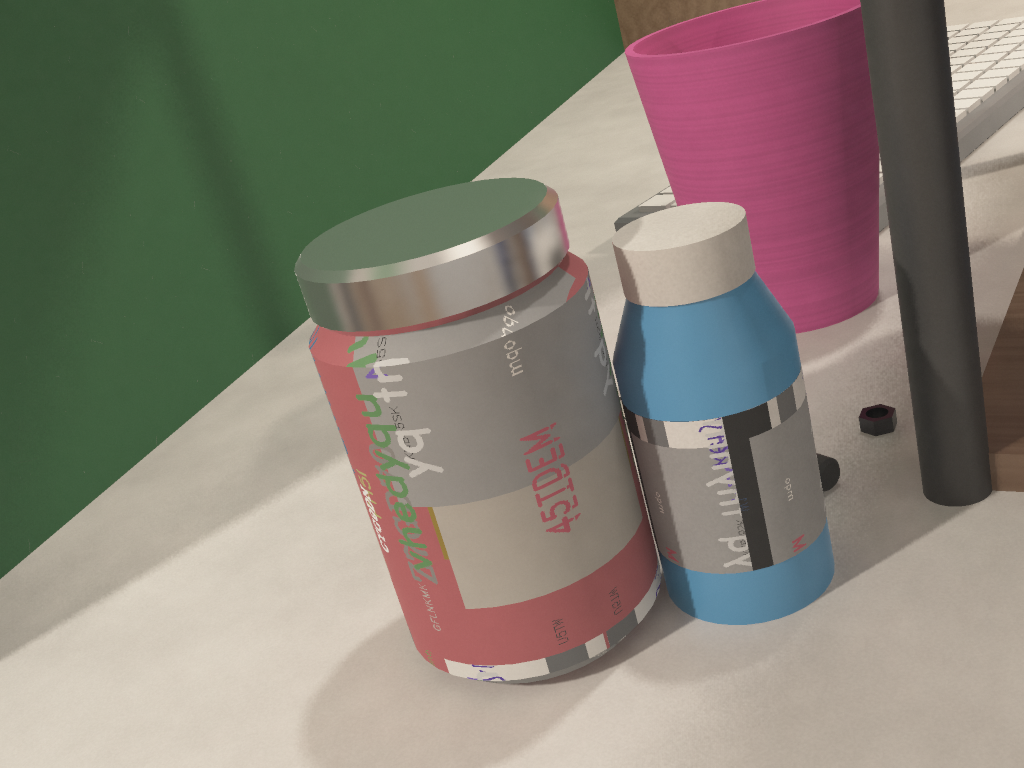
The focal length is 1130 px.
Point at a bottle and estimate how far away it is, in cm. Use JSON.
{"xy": [719, 419], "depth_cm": 24.6}
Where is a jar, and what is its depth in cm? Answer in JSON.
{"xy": [484, 427], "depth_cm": 23.6}
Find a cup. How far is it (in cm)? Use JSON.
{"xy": [776, 141], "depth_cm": 37.4}
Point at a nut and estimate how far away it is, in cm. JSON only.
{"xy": [878, 420], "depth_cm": 33.0}
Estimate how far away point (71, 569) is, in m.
0.388
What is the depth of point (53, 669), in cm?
33.1
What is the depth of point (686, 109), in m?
0.380
